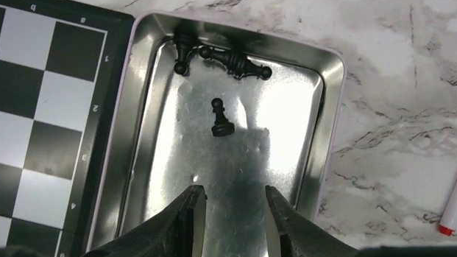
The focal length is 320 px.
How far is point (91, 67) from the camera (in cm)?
19.8
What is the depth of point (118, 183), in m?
0.210
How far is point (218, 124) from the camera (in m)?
0.205
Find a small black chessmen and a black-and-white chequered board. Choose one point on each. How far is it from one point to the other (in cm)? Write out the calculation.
Small black chessmen: pixel (222, 129), depth ≈ 20.4 cm
Black-and-white chequered board: pixel (23, 71), depth ≈ 19.7 cm
Offset across the image ≈ 12.9 cm
Depth offset = 20.4 - 19.7 = 0.7 cm
Straight-line distance = sqrt(offset across the image^2 + depth offset^2) = sqrt(12.9^2 + 0.7^2) = 12.9 cm
